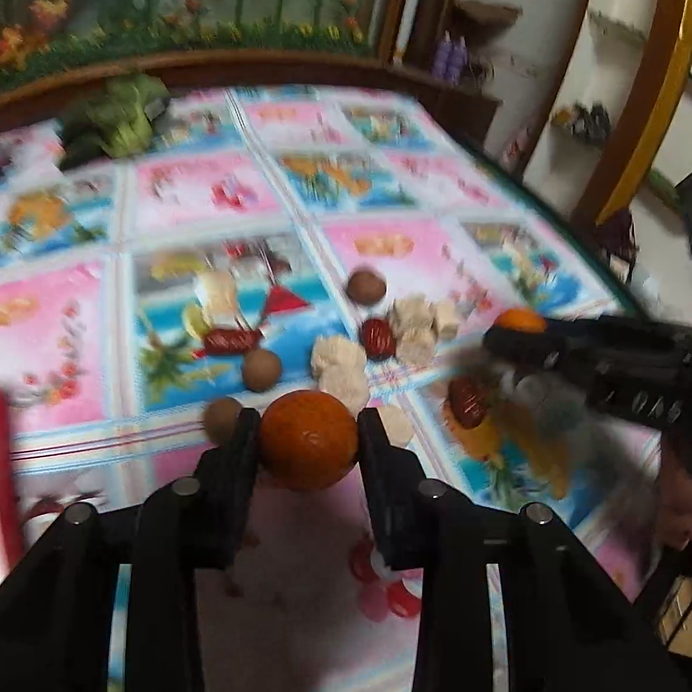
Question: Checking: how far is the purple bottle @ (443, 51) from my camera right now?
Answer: ~104.9 cm

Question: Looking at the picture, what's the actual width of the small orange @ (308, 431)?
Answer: ~3.0 cm

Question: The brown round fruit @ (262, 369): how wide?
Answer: ~1.9 cm

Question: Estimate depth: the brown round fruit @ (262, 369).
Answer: ~16.8 cm

